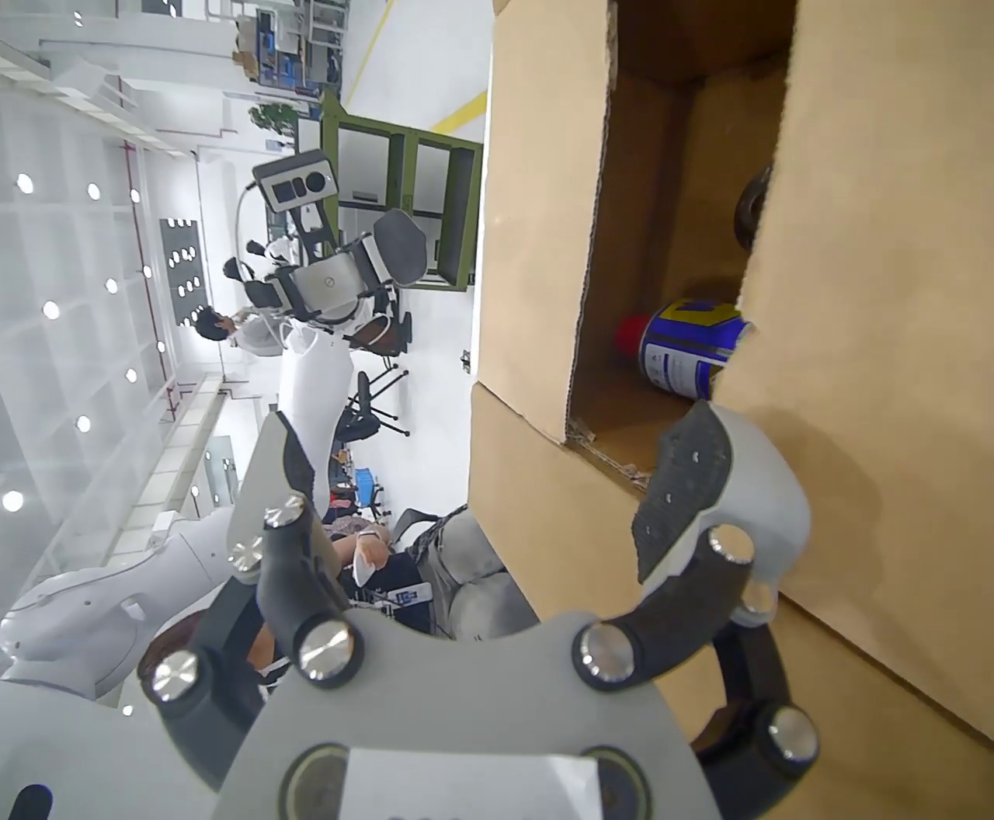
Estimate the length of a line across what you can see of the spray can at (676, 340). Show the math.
Real size: about 6.2 cm
Opposite edges: (653, 383), (699, 299)
Size in the image = sqrt((699 - 653)^2 + (383 - 299)^2) = 96 px
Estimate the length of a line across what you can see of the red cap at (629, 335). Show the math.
Real size: about 3.2 cm
Opposite edges: (622, 354), (637, 315)
Size in the image = sqrt((637 - 622)^2 + (354 - 315)^2) = 42 px
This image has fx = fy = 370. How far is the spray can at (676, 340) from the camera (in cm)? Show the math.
Depth = focal length * real size / size in the image = 370 * 6.2 / 96 = 23.9 cm
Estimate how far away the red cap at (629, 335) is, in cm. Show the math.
Depth = focal length * real size / size in the image = 370 * 3.2 / 42 = 28.2 cm
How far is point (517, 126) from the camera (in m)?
0.19
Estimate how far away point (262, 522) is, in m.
0.09
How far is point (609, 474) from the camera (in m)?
0.17
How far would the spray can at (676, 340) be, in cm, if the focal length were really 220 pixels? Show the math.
Depth = focal length * real size / size in the image = 220 * 6.2 / 96 = 14.2 cm
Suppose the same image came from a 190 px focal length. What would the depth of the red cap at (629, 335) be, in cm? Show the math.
Depth = focal length * real size / size in the image = 190 * 3.2 / 42 = 14.5 cm
